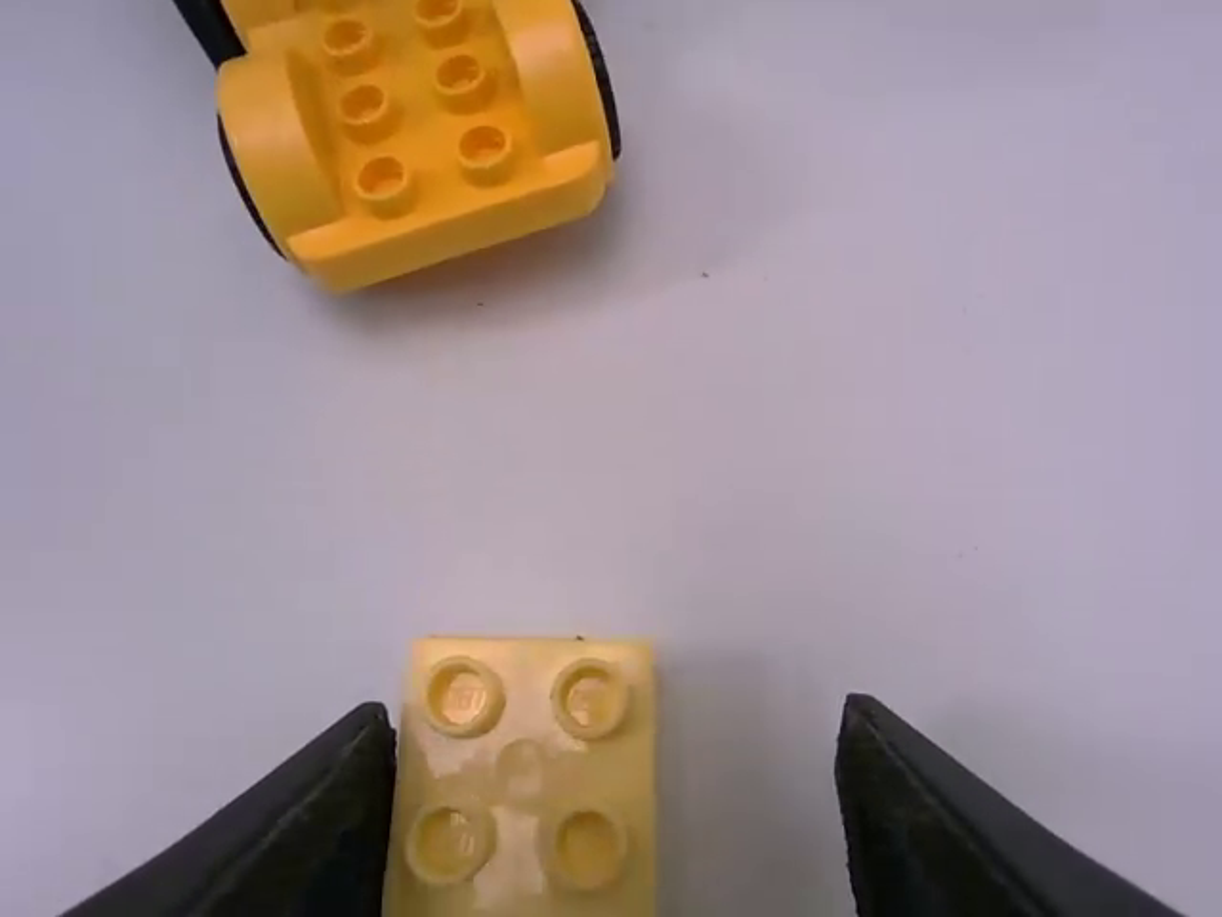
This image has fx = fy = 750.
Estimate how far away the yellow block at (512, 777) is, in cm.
9.1
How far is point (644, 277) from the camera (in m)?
0.140
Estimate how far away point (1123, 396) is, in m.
0.128
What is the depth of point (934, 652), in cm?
11.4
